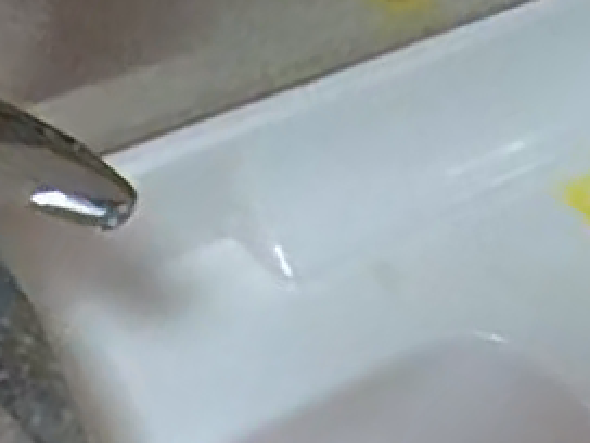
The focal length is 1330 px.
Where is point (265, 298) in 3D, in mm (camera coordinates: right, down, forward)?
(-14, 37, 644)

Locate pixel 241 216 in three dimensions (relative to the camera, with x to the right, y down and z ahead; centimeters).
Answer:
(-2.6, -0.3, 64.5)

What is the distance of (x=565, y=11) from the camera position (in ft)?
2.337

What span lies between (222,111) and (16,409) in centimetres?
23.3

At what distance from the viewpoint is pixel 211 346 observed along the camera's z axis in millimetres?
638

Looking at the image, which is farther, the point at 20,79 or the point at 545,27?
the point at 545,27

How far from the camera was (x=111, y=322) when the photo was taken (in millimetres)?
632

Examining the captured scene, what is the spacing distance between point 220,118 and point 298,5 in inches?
2.58

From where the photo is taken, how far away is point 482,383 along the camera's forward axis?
62.8 cm

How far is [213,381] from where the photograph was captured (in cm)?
63.6

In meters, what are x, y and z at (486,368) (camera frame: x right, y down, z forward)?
(0.092, 0.070, 0.632)

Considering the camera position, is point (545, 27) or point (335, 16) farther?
point (545, 27)

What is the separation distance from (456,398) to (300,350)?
0.078m

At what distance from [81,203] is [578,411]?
0.292m

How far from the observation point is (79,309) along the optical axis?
2.066 ft

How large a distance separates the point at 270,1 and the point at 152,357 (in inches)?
6.94

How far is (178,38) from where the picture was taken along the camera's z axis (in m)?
0.612

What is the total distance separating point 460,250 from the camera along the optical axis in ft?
2.133

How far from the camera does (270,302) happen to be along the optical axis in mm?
644
